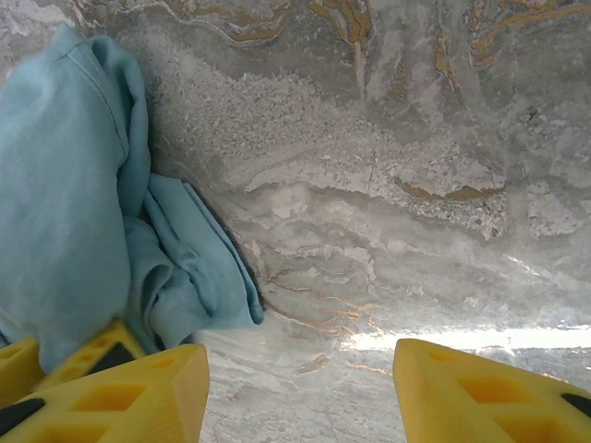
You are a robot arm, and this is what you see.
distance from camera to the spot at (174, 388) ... 7.1 centimeters.
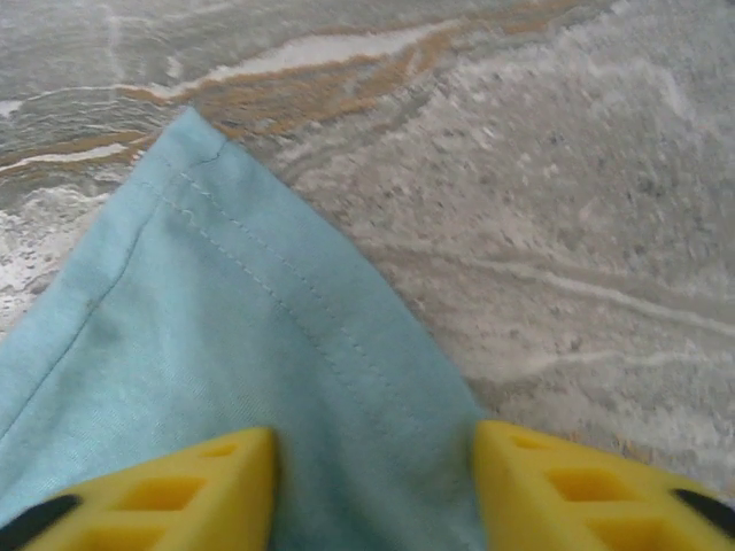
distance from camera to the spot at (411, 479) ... 9.0 centimeters.
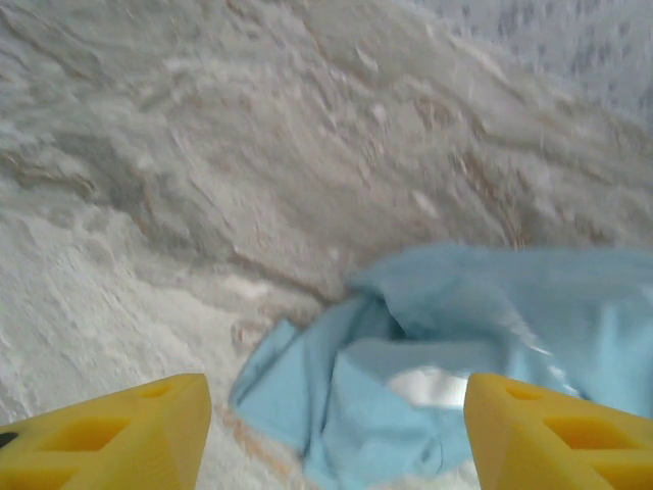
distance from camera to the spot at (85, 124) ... 32.8 centimeters.
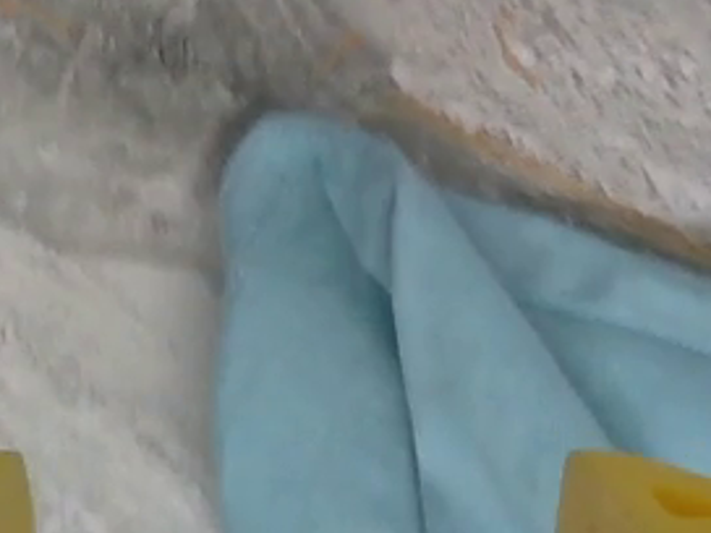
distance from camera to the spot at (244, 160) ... 18.1 centimeters.
